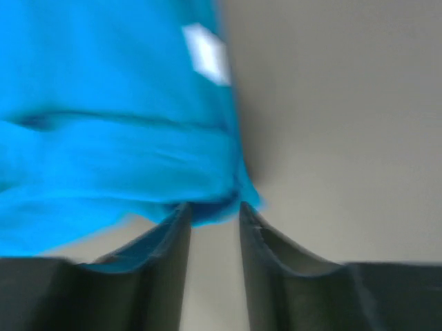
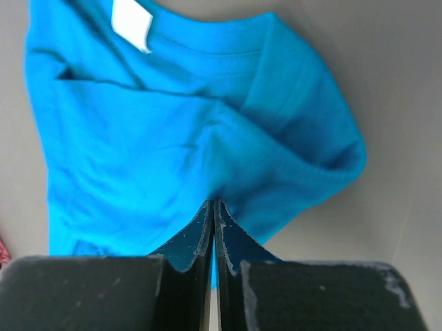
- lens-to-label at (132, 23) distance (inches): 6.0
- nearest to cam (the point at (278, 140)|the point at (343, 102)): point at (343, 102)
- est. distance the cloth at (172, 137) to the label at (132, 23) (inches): 2.7
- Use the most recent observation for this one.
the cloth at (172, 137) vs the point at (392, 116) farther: cloth at (172, 137)
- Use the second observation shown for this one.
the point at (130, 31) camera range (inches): 6.2
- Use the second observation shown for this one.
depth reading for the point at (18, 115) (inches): 11.5
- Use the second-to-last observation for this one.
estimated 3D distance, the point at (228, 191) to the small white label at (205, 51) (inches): 3.5
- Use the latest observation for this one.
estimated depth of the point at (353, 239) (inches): 4.9
